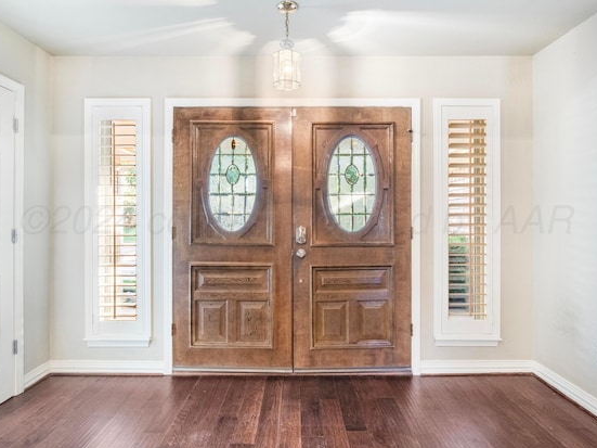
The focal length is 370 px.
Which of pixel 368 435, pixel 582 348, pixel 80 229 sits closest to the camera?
pixel 368 435

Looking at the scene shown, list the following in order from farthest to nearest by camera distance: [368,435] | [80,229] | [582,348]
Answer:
1. [80,229]
2. [582,348]
3. [368,435]

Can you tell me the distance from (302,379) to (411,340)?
3.04ft

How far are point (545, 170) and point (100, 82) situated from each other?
3646mm

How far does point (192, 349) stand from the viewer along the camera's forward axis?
2.99 meters

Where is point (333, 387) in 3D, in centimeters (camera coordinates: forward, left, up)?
(277, -26, -123)

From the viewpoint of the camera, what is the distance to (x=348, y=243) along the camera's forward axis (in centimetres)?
298

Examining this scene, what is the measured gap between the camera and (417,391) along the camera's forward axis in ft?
8.98

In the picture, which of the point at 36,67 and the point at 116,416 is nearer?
the point at 116,416

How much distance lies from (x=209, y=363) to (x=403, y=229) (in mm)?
1906

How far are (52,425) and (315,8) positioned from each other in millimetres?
3067

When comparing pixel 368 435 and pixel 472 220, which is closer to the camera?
pixel 368 435

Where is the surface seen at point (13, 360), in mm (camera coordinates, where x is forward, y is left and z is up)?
(2636, 2038, -976)

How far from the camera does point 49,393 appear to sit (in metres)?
2.70

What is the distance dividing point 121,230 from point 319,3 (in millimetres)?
2225

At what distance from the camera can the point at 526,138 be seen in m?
3.03

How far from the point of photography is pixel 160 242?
301cm

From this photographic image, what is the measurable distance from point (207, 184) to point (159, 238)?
1.92ft

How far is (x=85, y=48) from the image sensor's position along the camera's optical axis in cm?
288

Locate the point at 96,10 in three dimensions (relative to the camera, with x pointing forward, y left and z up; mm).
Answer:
(2355, 1290, 1366)

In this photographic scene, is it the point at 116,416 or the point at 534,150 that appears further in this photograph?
the point at 534,150

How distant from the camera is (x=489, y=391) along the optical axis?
8.99 ft

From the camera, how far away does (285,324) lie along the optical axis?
9.78 feet
